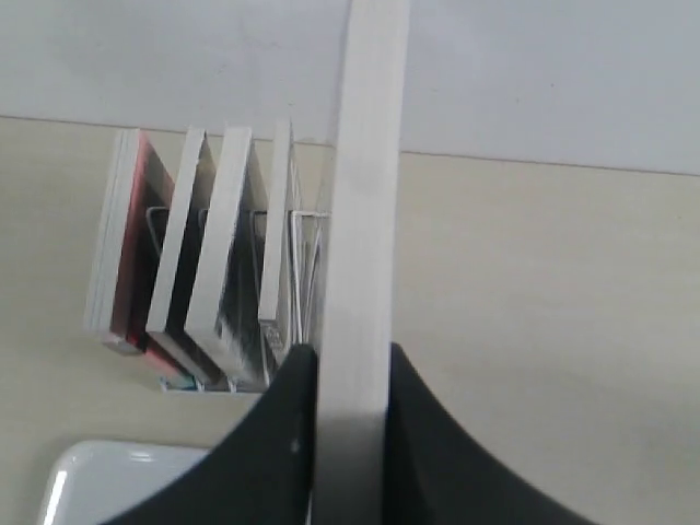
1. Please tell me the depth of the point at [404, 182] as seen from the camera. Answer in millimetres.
588
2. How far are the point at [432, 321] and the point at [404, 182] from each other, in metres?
0.16
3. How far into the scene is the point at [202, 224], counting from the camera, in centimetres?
37
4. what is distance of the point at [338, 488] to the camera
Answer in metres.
0.09
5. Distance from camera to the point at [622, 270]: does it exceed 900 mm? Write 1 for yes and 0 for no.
0
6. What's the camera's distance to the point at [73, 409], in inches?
20
